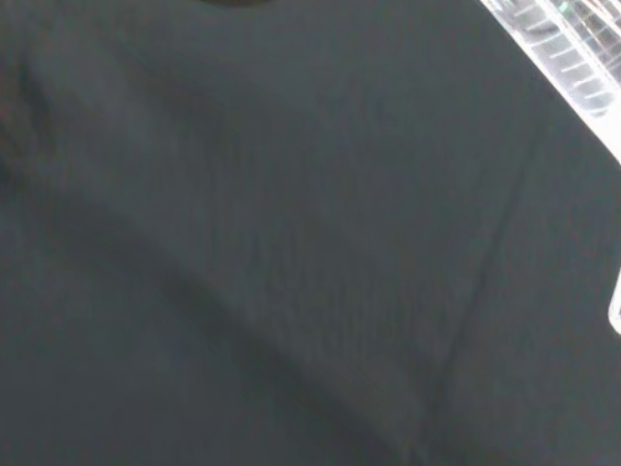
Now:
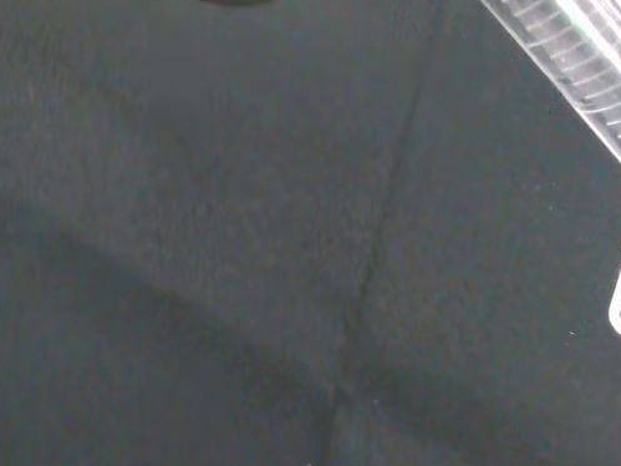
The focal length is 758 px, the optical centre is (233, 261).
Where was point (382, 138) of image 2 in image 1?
[486, 213]
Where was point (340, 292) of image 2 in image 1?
[428, 360]
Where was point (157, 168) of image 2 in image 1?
[279, 219]
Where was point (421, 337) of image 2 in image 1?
[496, 414]
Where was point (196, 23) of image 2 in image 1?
[331, 80]
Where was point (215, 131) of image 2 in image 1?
[335, 189]
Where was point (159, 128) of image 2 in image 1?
[286, 181]
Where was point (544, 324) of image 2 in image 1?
[611, 417]
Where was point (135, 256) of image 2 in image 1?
[250, 302]
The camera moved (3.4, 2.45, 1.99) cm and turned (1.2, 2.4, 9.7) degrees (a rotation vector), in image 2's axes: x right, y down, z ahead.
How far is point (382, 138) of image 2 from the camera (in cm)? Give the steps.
Same point in image 1: (486, 213)
Lens distortion: small
With the camera's turn undone = (486, 213) rotated by (-1.2, -2.4, -9.7) degrees = (441, 191)
Shift in x = 441 - 382 = 59 px
Pixels from centre = 441 - 233 = 208 px
Depth = (focal length · move right - pixels from centre · move ahead) / shift = (758 · 3.4 - 208 · 1.99) / 59 = (2577.2 - 413.92) / 59 = 2163.28 / 59 = 36.7 cm
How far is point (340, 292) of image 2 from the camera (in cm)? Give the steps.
Same point in image 1: (428, 360)
Lens distortion: small
With the camera's turn undone = (428, 360) rotated by (-1.2, -2.4, -9.7) degrees = (410, 344)
Shift in x = 410 - 340 = 70 px
Pixels from centre = 410 - 233 = 177 px
Depth = (focal length · move right - pixels from centre · move ahead) / shift = (758 · 3.4 - 177 · 1.99) / 70 = (2577.2 - 352.23) / 70 = 2224.97 / 70 = 31.8 cm
